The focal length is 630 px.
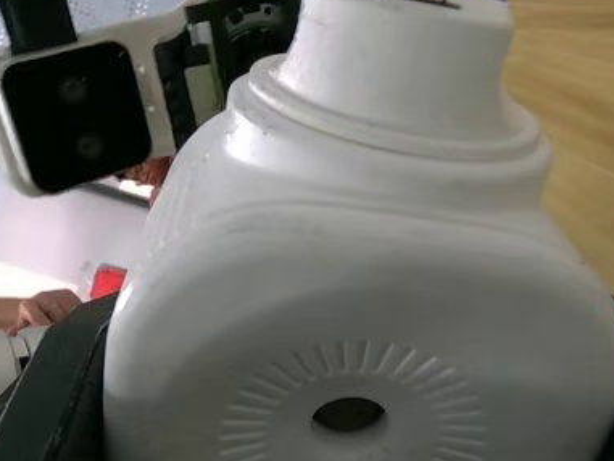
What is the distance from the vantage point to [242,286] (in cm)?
6.0

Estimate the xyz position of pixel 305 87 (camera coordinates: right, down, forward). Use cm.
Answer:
(0.0, -1.5, 6.6)

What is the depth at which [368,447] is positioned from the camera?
73 mm

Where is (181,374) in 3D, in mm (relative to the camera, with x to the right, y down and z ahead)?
(-13, 15, 63)

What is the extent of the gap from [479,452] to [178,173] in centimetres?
4.9

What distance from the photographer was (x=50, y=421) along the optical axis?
0.063 m

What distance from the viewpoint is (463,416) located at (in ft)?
0.226

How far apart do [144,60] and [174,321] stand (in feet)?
0.505

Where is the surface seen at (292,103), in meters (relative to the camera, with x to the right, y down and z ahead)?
(-0.002, -0.013, 0.065)

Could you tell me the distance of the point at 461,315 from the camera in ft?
0.206

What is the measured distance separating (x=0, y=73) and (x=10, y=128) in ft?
0.053

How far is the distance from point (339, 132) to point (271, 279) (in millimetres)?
16

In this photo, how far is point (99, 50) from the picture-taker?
18.9 cm

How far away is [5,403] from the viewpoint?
2.61 inches

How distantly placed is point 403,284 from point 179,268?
2.2 centimetres

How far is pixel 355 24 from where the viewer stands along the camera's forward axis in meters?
0.062

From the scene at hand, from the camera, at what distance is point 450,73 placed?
0.204 ft
